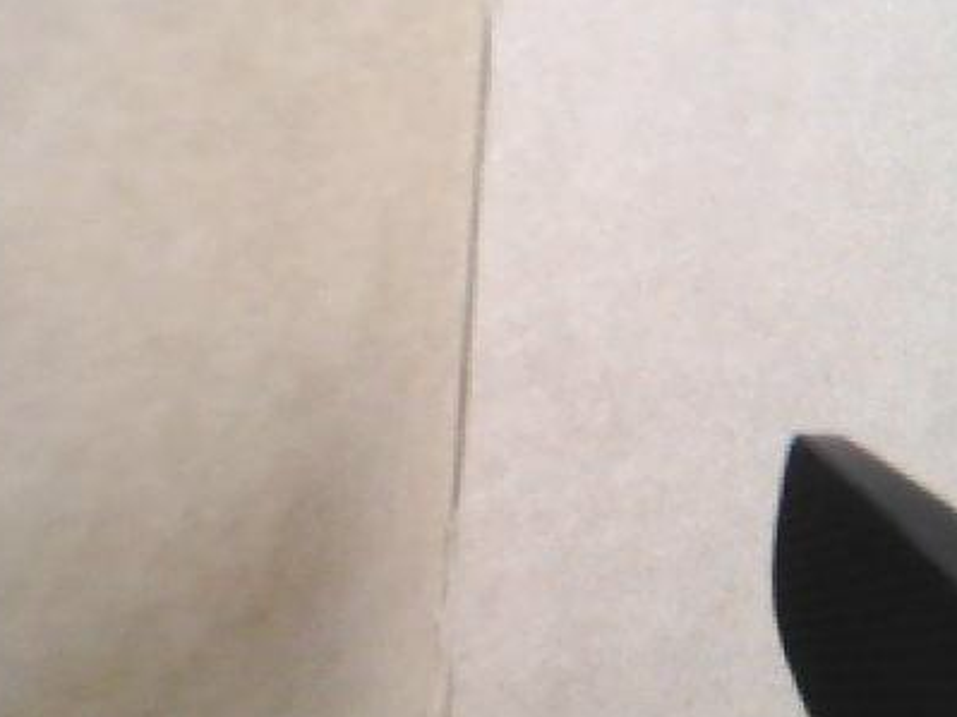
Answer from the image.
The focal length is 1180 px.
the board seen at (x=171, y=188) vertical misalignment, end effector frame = up: 3 cm
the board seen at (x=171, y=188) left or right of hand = left
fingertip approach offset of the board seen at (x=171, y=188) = 2 cm
